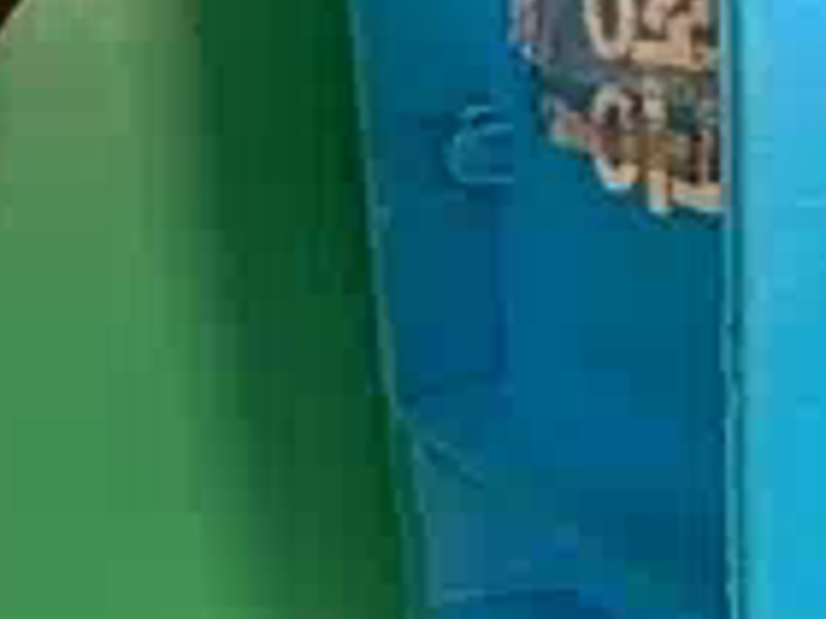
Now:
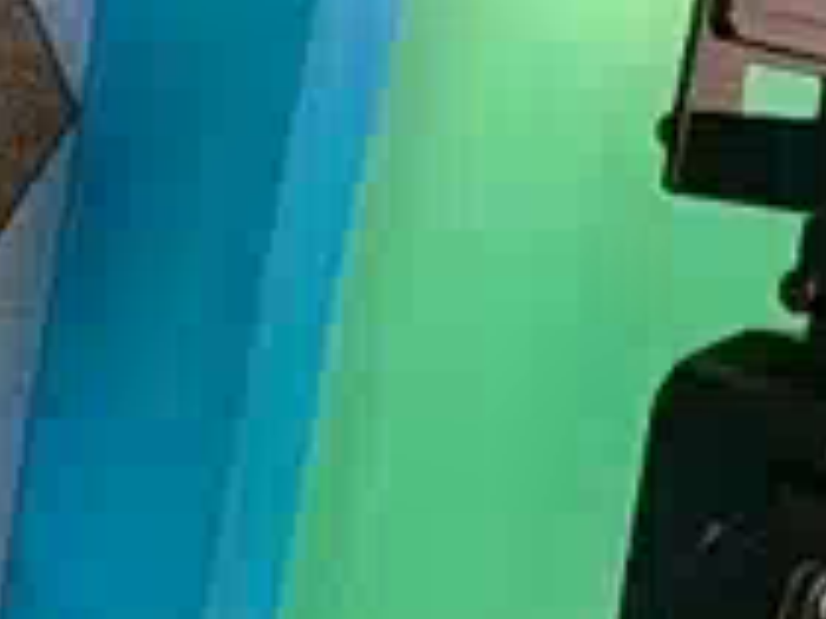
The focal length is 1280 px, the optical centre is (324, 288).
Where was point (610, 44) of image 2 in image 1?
out of view
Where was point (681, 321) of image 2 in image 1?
out of view
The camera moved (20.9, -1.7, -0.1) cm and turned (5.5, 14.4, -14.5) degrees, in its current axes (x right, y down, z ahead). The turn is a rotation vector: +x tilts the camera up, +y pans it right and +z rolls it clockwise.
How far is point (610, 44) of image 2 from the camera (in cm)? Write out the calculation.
Same point in image 1: out of view, so can't triangulate
Estimated depth ≈ 41.5 cm
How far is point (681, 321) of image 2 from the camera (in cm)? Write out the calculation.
Same point in image 1: out of view, so can't triangulate
Estimated depth ≈ 46.4 cm
